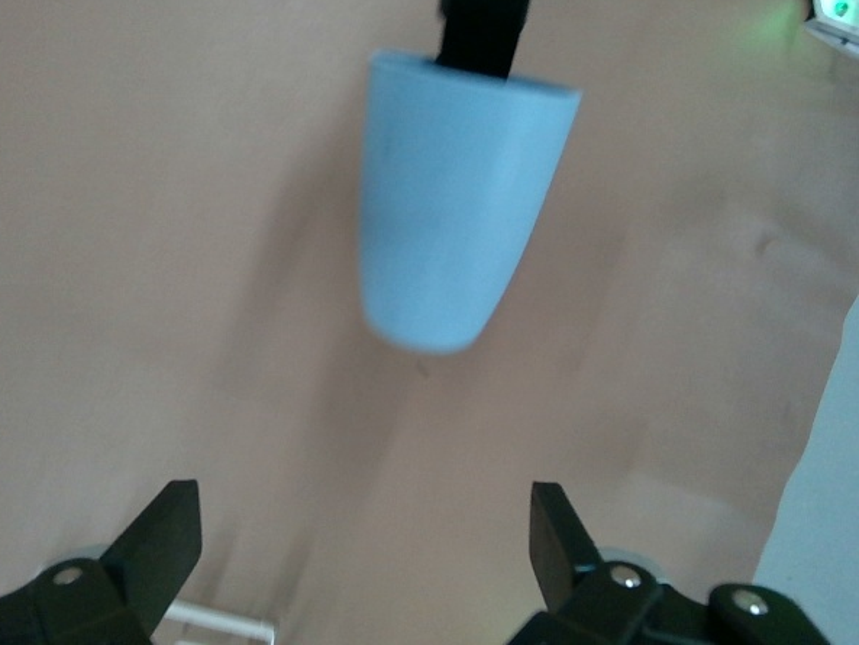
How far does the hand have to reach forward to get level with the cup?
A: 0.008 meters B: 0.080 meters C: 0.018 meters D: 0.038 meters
D
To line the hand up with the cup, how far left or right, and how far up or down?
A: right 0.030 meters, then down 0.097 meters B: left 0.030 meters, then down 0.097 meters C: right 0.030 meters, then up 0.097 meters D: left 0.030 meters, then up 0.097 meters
C
